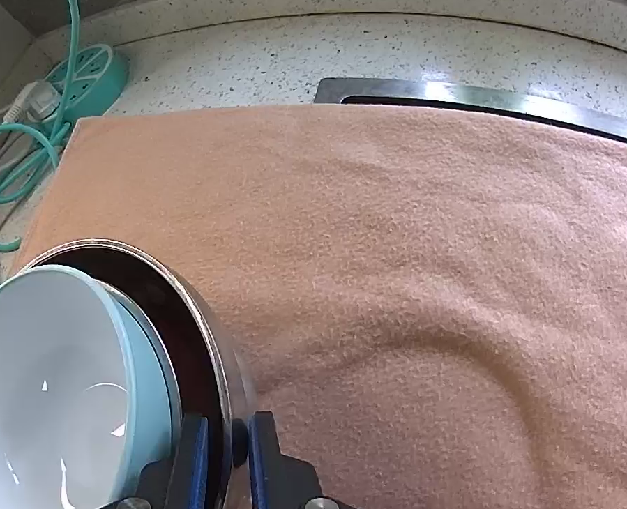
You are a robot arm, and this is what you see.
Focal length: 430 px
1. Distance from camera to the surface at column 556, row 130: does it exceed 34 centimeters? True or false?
false
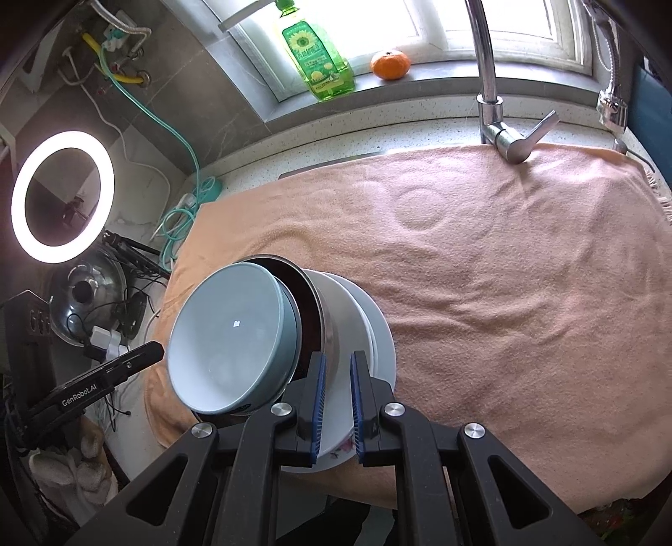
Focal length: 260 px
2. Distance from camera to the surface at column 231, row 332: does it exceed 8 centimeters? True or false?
true
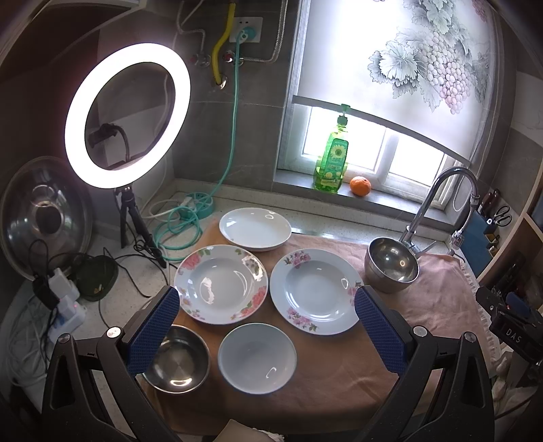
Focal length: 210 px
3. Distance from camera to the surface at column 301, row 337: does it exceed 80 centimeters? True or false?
false
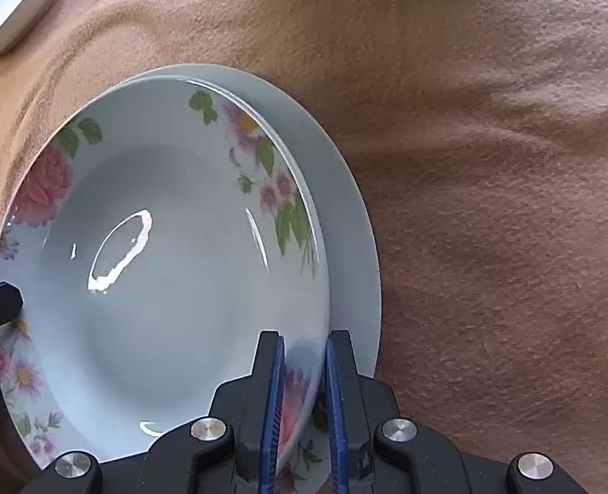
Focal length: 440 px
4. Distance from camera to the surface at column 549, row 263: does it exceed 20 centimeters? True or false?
false
